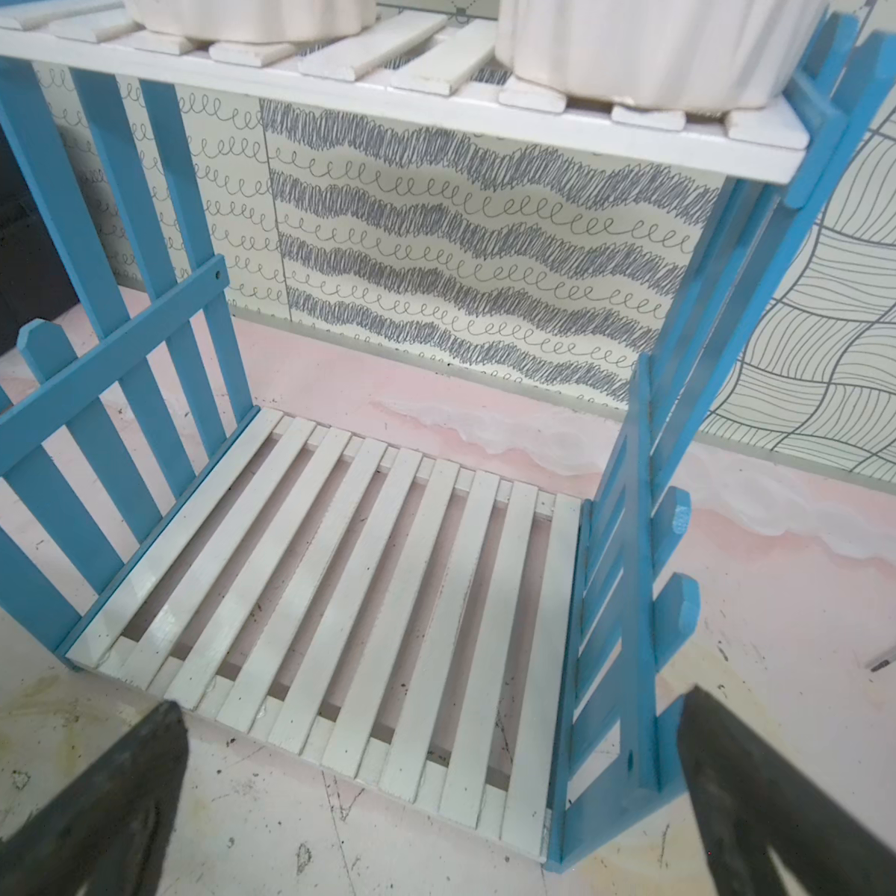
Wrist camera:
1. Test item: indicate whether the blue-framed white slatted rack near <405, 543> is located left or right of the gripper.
left
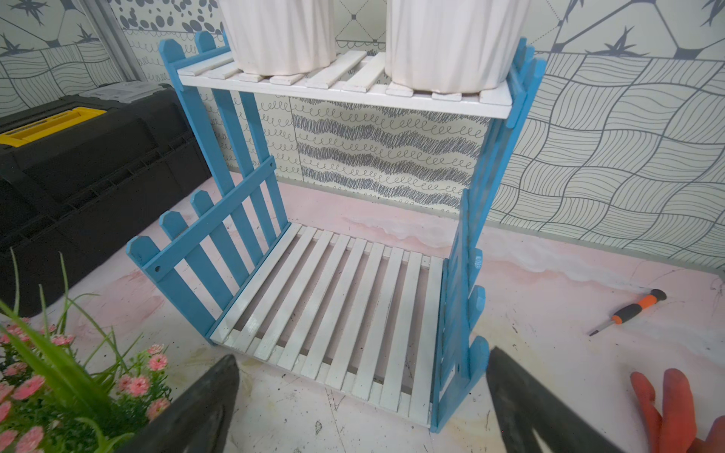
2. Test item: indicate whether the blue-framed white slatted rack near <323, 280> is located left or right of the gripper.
left
